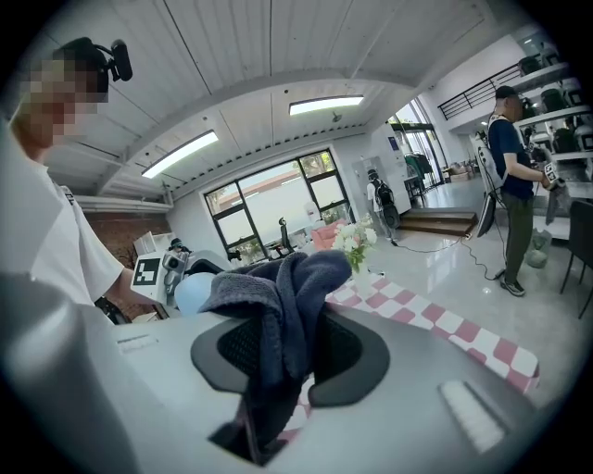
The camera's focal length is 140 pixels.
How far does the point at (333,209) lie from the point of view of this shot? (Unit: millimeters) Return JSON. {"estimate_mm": 3629}
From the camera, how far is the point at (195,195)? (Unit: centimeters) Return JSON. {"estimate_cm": 307.8}
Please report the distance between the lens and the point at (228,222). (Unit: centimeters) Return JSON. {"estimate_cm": 347.7}
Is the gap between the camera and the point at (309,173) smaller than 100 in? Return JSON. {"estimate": false}
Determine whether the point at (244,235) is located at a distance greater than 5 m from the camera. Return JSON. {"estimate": false}
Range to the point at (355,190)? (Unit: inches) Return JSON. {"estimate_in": 130.0}
